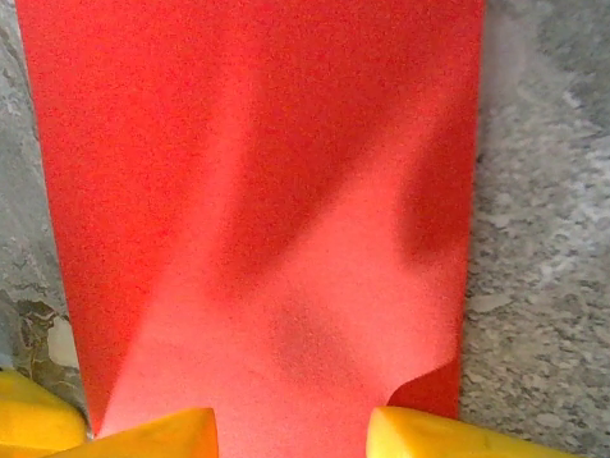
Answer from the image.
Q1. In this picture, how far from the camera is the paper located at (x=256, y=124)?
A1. 3.3 inches.

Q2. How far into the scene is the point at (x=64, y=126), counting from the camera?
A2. 4.3 inches.

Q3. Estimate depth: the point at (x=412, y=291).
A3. 3.1 inches.

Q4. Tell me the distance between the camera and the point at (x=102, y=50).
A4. 3.8 inches.

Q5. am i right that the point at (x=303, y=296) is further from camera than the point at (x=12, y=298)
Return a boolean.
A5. False

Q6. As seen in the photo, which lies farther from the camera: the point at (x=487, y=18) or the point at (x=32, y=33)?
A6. The point at (x=32, y=33).

